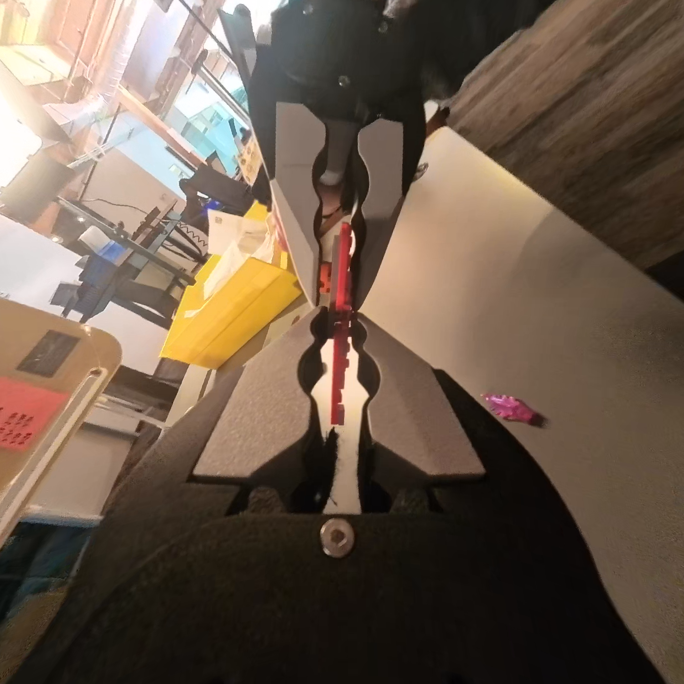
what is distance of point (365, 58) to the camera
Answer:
Point (365, 58) sits about 5.8 in away.
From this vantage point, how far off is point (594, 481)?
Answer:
5.0 in from the camera.
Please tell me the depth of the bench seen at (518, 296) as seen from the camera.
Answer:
Looks like 7.8 in.
